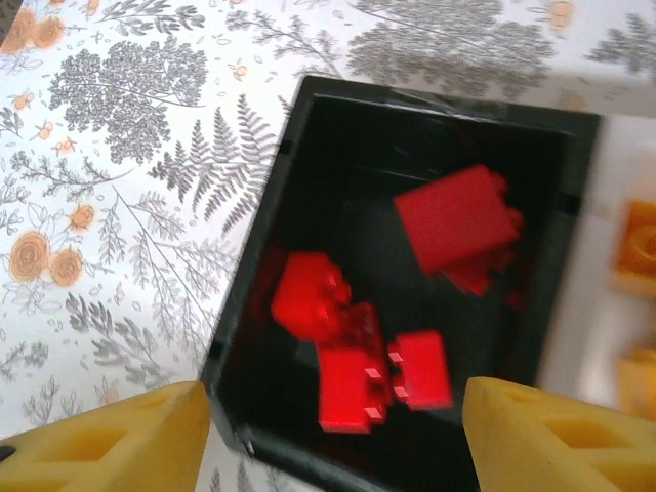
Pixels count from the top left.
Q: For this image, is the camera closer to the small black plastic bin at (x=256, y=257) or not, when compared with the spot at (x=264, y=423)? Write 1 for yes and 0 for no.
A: 1
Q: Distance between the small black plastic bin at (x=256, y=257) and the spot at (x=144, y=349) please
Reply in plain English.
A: Best guess: 149 mm.
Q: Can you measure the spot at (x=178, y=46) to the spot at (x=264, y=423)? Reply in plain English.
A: 279 mm
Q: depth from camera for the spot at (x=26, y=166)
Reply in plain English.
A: The camera is 329 mm from the spot at (x=26, y=166).
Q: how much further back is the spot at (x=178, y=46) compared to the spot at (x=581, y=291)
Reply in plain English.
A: By about 176 mm.
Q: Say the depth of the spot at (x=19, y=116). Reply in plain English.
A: Approximately 343 mm.
